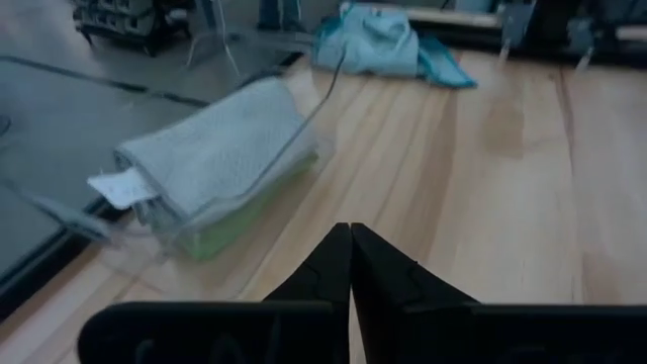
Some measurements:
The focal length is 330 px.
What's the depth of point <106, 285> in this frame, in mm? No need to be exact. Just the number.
258
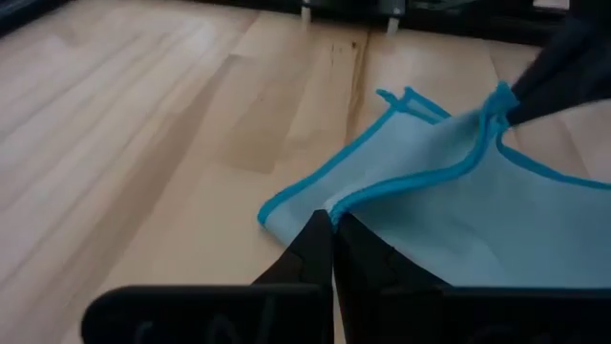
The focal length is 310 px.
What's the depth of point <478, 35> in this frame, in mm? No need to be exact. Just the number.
378
